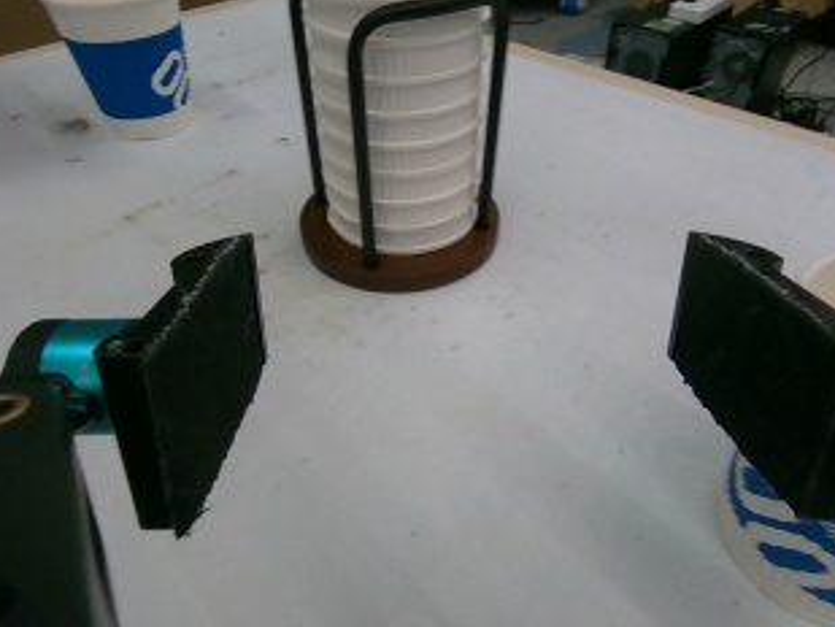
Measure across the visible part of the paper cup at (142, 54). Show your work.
Real size ≈ 6.5 cm
Endpoints: (77, 62), (184, 49)
Apparent size = √((184 - 77)² + (62 - 49)²) = 108 px
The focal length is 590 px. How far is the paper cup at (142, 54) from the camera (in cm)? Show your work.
Depth = focal length × real size / apparent size = 590 × 6.5 / 108 = 35.5 cm
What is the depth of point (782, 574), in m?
0.168
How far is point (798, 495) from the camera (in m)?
0.079
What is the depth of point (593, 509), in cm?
20.0
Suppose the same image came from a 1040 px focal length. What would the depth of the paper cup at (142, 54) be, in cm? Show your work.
Depth = focal length × real size / apparent size = 1040 × 6.5 / 108 = 62.6 cm
